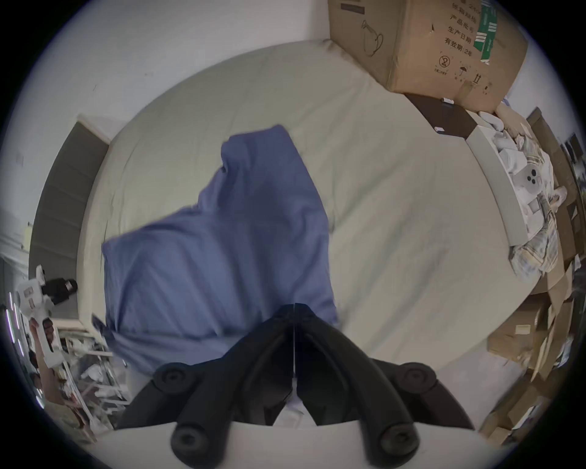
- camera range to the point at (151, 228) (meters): 0.290
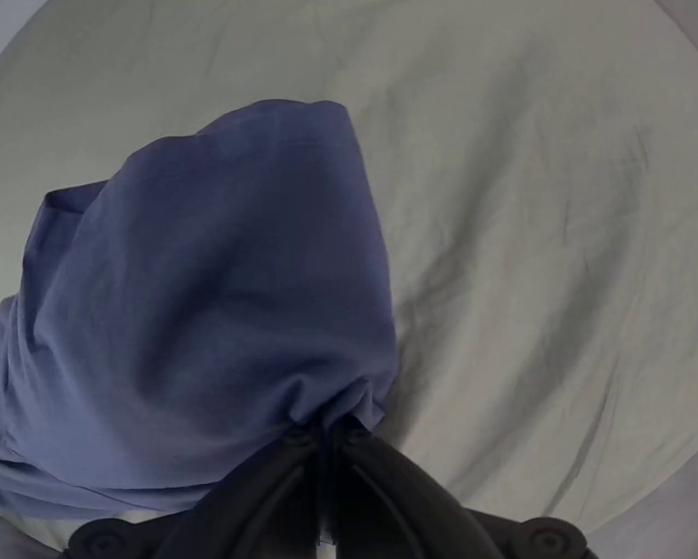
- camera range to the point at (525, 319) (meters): 0.111
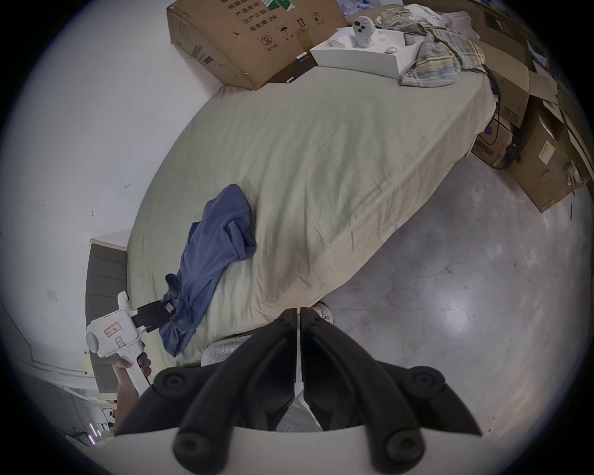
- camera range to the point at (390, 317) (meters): 0.537
